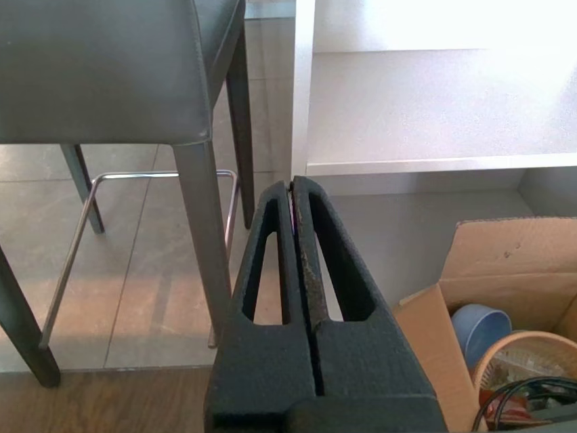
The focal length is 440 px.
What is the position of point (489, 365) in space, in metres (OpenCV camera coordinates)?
(0.295, 0.219, 0.667)

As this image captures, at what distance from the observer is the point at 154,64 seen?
0.387m

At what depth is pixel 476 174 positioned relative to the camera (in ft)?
3.195

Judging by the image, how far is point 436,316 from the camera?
65.9cm

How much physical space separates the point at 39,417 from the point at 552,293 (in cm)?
89.3

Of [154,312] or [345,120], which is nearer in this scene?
[345,120]

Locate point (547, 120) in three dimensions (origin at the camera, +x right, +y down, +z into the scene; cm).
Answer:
(34.3, -12.7, 59.8)

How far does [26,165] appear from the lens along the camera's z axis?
1.255m

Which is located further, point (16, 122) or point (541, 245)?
point (541, 245)

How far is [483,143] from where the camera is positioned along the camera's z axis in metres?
0.559

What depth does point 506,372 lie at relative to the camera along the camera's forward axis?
67.9 cm

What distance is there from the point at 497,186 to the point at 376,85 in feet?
1.571

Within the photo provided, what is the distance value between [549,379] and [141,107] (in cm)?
61.1

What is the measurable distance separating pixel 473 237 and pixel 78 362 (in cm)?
73.1

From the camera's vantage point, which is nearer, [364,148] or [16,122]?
[16,122]

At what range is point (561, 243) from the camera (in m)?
0.653

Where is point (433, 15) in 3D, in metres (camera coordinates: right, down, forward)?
(0.240, -0.335, 0.735)

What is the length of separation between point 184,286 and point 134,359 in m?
0.186

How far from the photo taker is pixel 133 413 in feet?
2.463

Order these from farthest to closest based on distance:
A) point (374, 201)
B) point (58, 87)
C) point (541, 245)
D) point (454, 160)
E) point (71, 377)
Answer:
point (374, 201) > point (71, 377) > point (541, 245) > point (454, 160) > point (58, 87)

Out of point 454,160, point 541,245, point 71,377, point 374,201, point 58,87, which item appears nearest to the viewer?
point 58,87

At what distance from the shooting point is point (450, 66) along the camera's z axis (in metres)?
0.715

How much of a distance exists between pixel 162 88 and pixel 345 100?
0.311 metres
